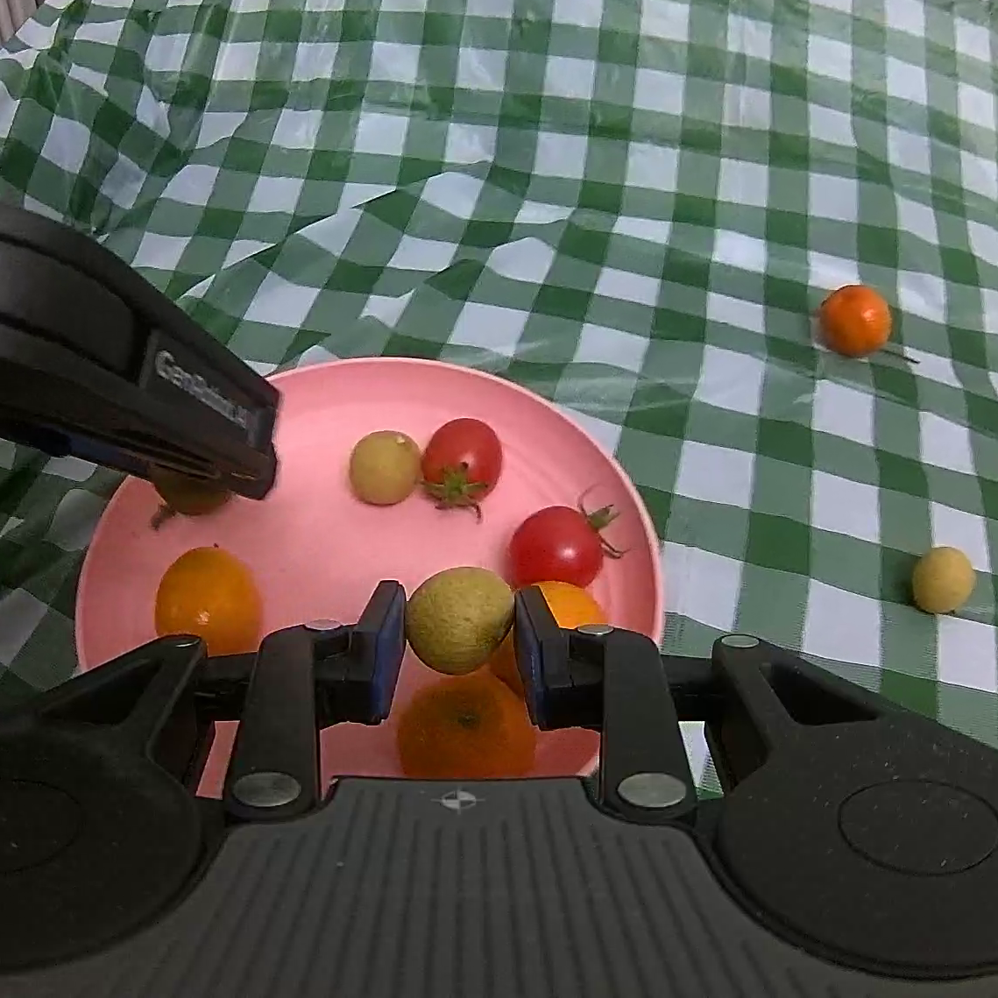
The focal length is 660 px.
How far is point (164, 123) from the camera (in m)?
0.379
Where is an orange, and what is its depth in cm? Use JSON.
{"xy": [207, 592], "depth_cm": 19.0}
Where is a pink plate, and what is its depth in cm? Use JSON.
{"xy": [319, 548], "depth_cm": 23.4}
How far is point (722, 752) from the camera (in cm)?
7.8
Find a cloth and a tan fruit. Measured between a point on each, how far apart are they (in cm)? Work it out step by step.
Cloth: pixel (577, 130), depth ≈ 39.5 cm
Tan fruit: pixel (460, 612), depth ≈ 12.5 cm
Difference in the image plane ≈ 25.4 cm
Depth difference = 39.5 - 12.5 = 27.0 cm
Total distance = sqrt(difference in the image plane^2 + depth difference^2) = sqrt(25.4^2 + 27.0^2) = 37.1 cm
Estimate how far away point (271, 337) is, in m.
0.320
